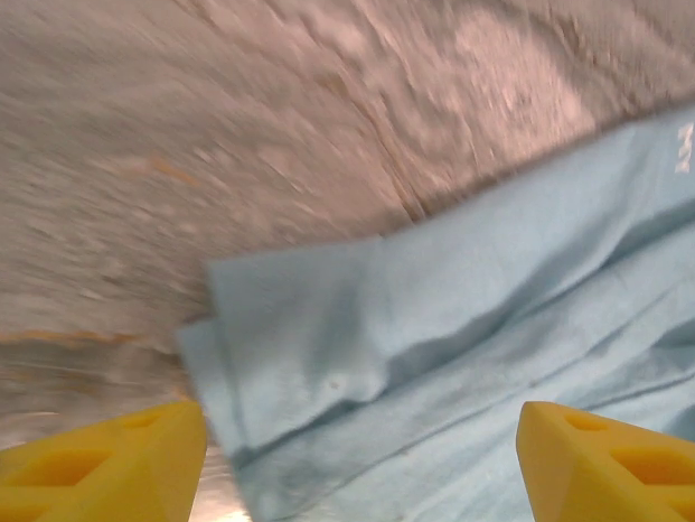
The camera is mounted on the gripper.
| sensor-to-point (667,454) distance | 6.9cm |
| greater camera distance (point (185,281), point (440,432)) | point (440,432) |
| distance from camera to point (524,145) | 18.0cm |
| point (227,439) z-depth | 13.1cm |
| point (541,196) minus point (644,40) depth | -3.5cm |
